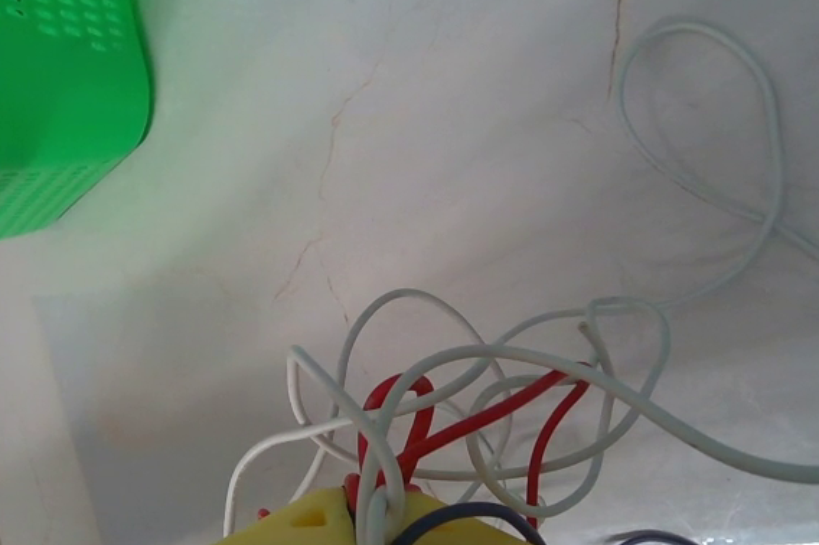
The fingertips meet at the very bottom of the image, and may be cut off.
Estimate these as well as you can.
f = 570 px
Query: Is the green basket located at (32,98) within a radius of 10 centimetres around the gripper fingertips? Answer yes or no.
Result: No.
